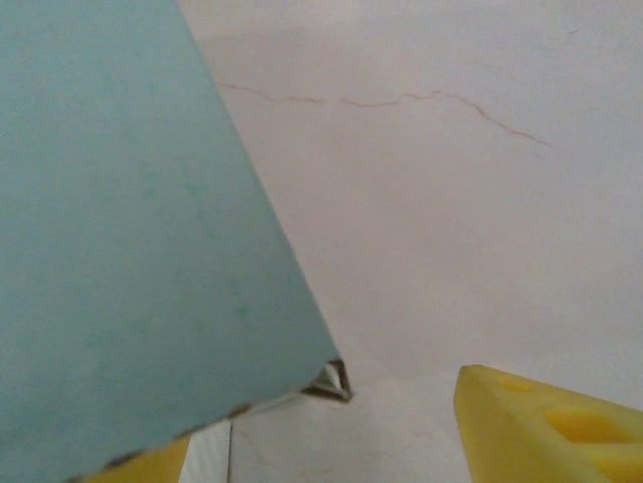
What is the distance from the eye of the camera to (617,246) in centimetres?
20.7

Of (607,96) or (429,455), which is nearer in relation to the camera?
(429,455)

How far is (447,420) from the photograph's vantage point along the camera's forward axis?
0.17 m

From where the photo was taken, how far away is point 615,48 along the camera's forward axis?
26.1 centimetres

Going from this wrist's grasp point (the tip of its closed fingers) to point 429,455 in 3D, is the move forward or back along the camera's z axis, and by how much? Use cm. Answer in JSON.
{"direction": "forward", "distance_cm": 6.6}

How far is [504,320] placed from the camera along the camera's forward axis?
18.4cm

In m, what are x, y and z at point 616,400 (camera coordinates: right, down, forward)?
(0.134, 0.072, 0.177)

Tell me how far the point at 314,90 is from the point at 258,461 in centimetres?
18.3

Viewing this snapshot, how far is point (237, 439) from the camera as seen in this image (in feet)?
0.51

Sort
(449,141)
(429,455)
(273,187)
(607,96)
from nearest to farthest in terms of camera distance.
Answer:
(429,455) → (273,187) → (449,141) → (607,96)

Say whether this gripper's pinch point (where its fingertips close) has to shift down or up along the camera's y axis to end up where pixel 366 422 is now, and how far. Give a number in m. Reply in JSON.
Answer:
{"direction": "down", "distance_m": 0.041}

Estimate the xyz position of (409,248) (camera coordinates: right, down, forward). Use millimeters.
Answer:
(44, 3, 192)

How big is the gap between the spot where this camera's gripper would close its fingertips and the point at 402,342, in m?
0.09

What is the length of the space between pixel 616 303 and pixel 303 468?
169mm

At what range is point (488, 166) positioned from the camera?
215mm

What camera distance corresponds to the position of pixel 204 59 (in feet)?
0.71

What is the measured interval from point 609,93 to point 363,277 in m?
0.20

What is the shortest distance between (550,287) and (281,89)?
17.3 centimetres

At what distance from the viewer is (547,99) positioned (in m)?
0.24

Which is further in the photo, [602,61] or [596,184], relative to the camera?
[602,61]

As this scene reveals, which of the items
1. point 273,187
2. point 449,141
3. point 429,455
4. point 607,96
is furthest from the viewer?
point 607,96

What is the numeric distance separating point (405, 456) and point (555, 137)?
192 millimetres

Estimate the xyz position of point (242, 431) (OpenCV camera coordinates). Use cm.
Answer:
(-3.0, 7.5, 15.5)

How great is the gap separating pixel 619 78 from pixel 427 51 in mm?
128

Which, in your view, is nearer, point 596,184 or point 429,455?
point 429,455

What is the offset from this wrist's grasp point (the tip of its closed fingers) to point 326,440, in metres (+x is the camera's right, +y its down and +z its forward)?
(0.001, 0.046, 0.064)

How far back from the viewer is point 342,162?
20.5 cm
